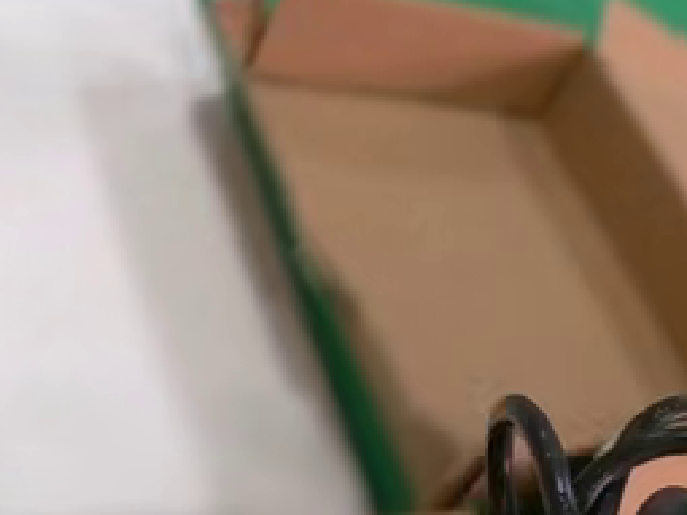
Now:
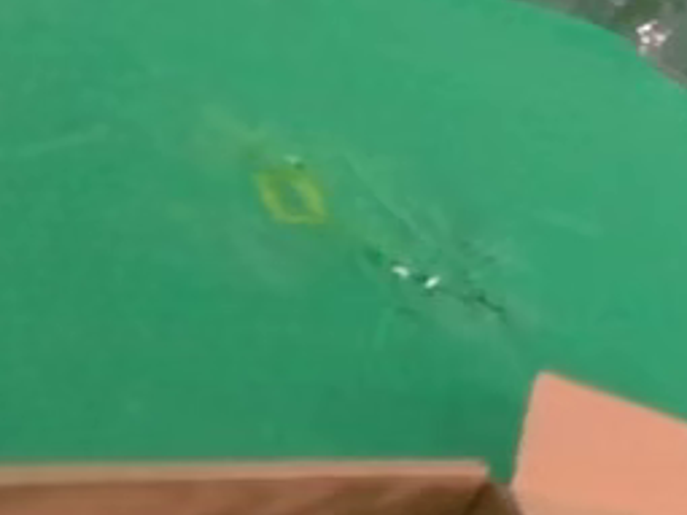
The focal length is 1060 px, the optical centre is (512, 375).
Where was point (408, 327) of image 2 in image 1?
out of view
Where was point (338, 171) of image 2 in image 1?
out of view
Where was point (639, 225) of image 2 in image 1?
out of view
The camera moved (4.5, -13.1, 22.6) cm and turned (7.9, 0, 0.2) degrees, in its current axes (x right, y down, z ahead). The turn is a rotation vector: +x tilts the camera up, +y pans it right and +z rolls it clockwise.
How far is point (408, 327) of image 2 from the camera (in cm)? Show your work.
Same point in image 1: out of view, so can't triangulate
Depth: about 46.7 cm
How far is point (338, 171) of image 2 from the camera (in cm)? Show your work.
Same point in image 1: out of view, so can't triangulate
Depth: about 52.8 cm
